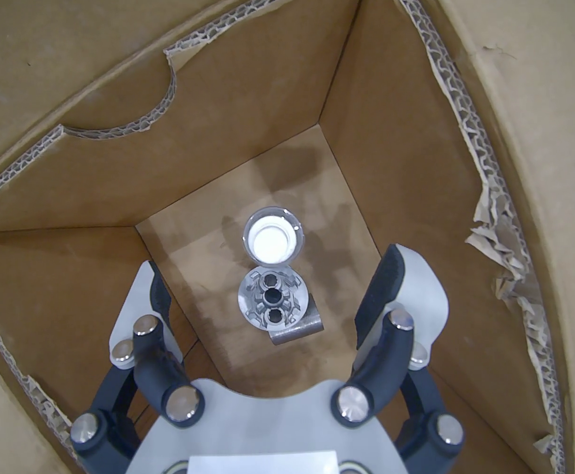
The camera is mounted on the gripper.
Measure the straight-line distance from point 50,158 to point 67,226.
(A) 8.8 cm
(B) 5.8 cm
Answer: (A)
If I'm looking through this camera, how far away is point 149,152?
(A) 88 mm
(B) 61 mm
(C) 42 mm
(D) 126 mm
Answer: (D)
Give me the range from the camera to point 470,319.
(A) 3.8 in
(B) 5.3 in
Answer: (B)
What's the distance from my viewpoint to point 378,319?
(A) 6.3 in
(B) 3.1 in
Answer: (B)
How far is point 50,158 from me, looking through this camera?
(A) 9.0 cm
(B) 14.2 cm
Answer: (A)
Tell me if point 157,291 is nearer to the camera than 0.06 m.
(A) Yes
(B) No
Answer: (B)
